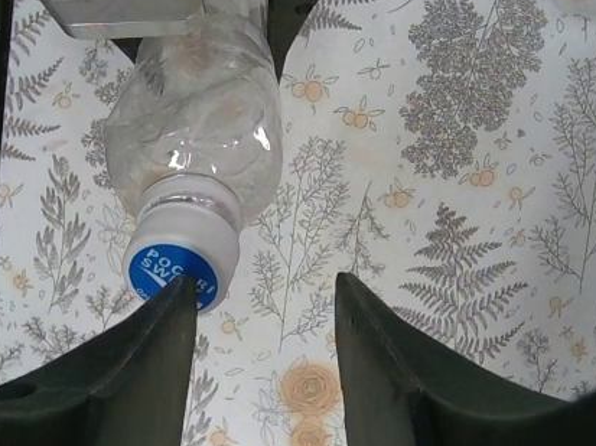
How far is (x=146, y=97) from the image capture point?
0.19m

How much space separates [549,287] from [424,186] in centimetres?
12.0

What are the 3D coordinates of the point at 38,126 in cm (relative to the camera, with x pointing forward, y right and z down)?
(36.0, -17.0, -6.3)

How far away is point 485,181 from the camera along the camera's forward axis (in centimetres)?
39.3

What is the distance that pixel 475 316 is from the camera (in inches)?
16.33

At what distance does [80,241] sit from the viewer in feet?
1.24

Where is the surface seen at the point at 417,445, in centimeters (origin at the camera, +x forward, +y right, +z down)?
(6.6, 1.4, 2.6)

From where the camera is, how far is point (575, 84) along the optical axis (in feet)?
1.26

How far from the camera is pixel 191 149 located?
172mm

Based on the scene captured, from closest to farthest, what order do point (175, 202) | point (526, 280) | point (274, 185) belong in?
point (175, 202) < point (274, 185) < point (526, 280)

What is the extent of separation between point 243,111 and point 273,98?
2.2 cm

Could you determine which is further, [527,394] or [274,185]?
[274,185]

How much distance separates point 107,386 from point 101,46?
0.32 metres

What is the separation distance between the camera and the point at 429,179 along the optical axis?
0.39m

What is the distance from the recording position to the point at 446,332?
0.42 meters

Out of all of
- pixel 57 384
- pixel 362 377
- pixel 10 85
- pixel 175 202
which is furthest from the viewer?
pixel 10 85

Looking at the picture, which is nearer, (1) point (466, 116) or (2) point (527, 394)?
(2) point (527, 394)

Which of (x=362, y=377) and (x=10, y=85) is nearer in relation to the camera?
(x=362, y=377)

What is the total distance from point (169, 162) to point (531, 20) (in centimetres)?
30.1

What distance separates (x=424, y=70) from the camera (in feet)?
1.23

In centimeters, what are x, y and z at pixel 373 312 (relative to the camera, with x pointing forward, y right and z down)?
(11.4, 1.5, 1.8)

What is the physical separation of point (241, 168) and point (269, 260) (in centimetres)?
21.9
